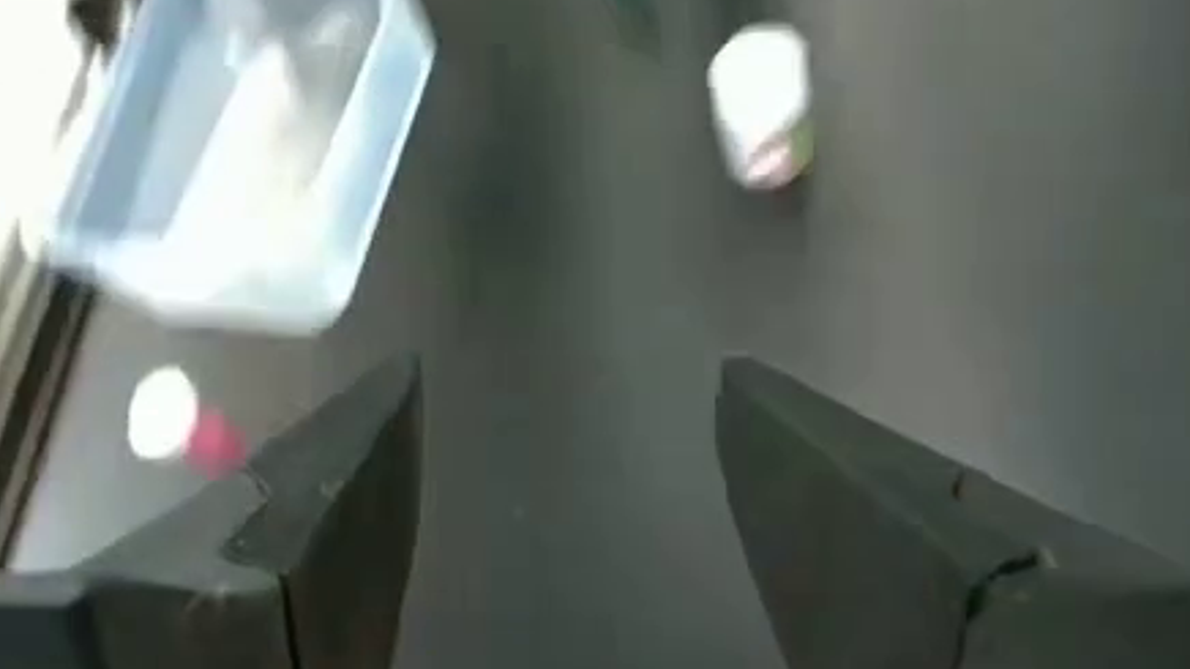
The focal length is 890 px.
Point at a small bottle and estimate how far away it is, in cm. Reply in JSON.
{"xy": [762, 96], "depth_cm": 33.5}
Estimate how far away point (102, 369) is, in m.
0.449
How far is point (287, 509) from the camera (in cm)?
6.7
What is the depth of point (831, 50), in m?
0.401
